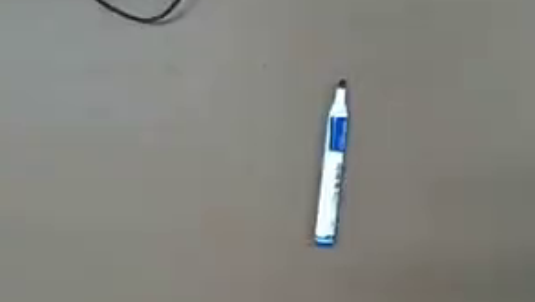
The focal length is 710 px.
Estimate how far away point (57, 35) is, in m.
0.59
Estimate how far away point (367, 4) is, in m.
0.58
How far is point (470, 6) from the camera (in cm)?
57.3
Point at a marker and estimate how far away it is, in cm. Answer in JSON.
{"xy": [338, 112], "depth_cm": 57.9}
